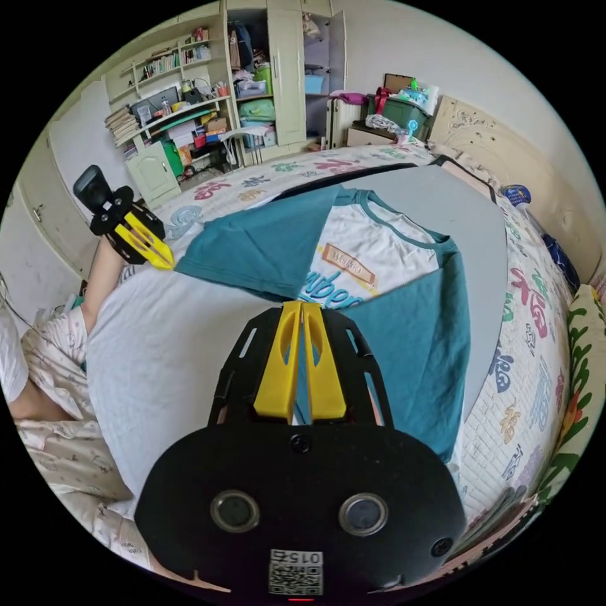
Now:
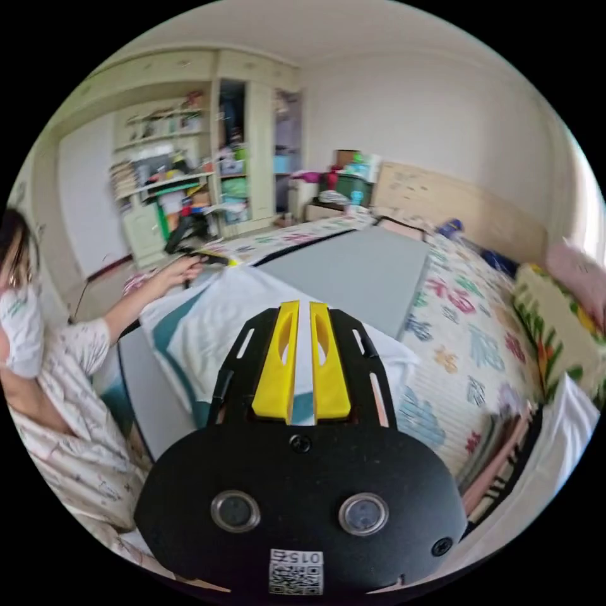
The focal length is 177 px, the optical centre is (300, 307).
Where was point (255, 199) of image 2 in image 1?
[282, 122]
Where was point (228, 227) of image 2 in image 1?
[250, 153]
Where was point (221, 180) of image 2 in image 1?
[240, 103]
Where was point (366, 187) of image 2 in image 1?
[423, 118]
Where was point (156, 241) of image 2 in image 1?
[168, 179]
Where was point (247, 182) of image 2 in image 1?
[272, 103]
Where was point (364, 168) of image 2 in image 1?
[421, 97]
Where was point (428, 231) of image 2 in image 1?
[496, 190]
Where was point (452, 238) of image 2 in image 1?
[519, 207]
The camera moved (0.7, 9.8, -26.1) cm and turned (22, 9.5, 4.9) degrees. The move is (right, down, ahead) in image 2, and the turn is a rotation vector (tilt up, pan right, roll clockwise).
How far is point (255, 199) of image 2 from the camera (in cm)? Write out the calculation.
In image 1: (282, 122)
Lens distortion: too large to triangulate
Estimated depth ≈ 277.1 cm
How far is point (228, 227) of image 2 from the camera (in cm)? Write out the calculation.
In image 1: (250, 153)
Lens distortion: too large to triangulate
Estimated depth ≈ 265.3 cm
